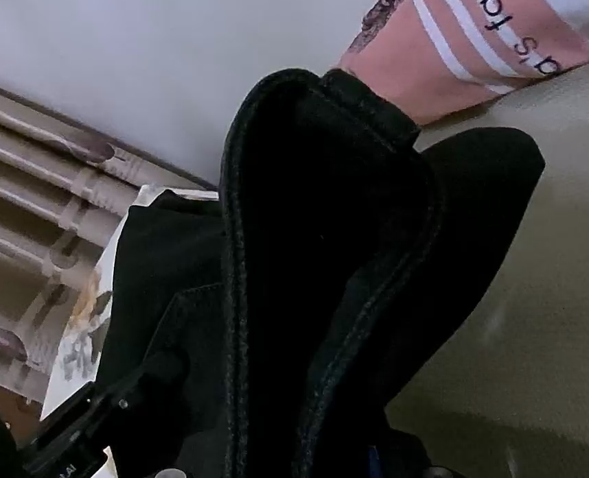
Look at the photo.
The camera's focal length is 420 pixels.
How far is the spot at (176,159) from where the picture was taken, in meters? 1.057 m
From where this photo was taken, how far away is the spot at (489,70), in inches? 8.1 in
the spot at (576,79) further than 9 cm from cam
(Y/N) Y
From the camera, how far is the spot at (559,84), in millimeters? 186 mm
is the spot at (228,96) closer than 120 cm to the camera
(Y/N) Y
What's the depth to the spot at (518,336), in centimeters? 15.5 cm
